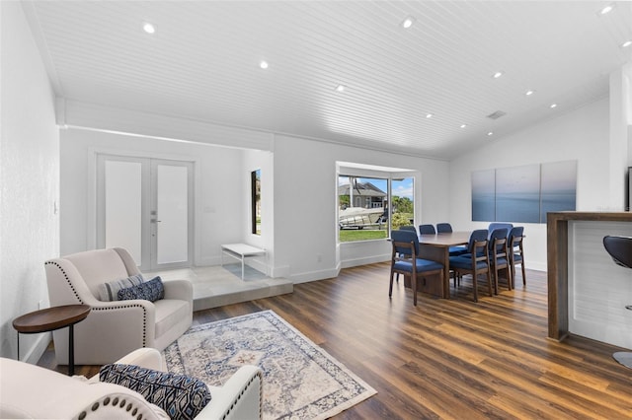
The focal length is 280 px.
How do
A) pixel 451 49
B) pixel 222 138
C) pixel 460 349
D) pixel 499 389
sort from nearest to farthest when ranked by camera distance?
pixel 499 389, pixel 460 349, pixel 451 49, pixel 222 138

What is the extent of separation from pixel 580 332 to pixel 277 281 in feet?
12.1

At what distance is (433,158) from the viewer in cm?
724

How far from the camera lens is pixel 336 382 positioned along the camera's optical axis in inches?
83.6

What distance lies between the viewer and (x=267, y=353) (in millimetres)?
2562

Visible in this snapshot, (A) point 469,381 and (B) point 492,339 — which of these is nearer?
(A) point 469,381

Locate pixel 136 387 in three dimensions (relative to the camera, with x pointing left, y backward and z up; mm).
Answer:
(617, -968, -613)

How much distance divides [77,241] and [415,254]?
17.7 ft

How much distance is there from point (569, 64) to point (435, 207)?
152 inches

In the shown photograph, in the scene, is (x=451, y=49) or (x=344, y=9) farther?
(x=451, y=49)

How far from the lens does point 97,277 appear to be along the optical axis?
2.59 metres

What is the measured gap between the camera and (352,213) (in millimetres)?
6723

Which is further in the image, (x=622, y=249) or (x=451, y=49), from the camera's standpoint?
(x=451, y=49)

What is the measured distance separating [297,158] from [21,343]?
3961 mm

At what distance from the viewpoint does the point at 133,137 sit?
514cm

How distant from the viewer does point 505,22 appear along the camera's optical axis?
121 inches

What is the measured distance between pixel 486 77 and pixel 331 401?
454 centimetres

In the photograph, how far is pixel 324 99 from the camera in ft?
13.1

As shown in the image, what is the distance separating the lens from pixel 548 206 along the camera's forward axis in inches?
226

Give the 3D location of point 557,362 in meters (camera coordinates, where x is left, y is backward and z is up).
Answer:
(-2.04, -2.38, -1.29)

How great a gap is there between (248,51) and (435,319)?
365cm

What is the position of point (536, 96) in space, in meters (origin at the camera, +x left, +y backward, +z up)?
(-3.78, -4.82, 1.95)

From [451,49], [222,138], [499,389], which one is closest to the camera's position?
[499,389]
